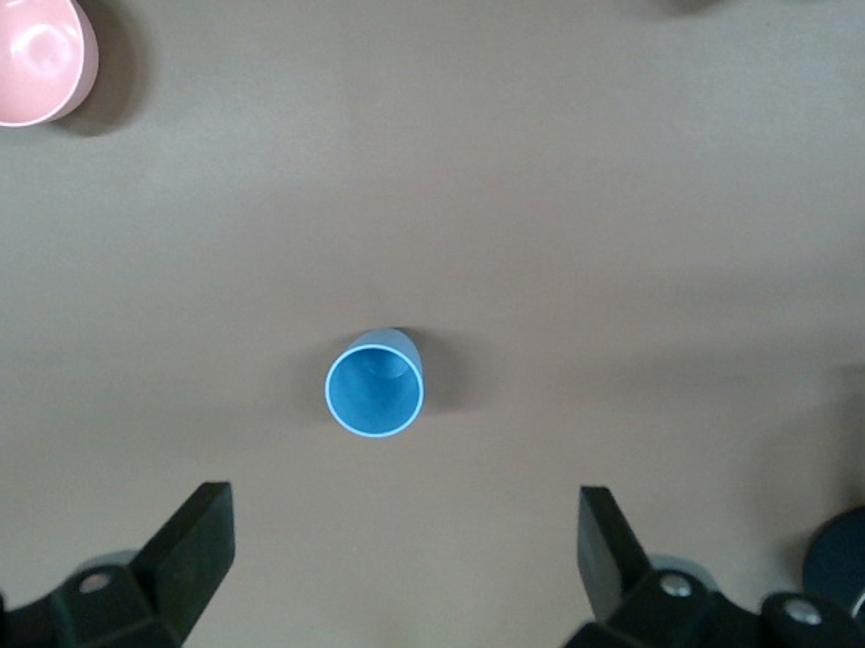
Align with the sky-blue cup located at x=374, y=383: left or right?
Left
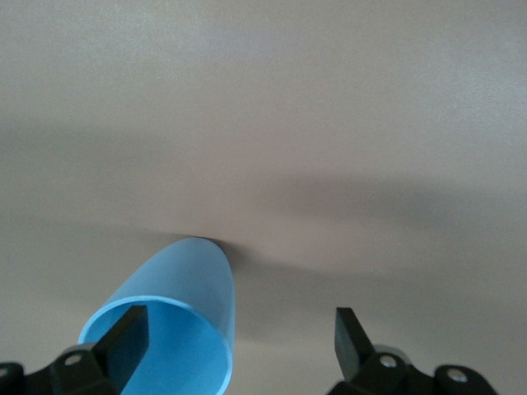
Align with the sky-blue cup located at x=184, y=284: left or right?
Left
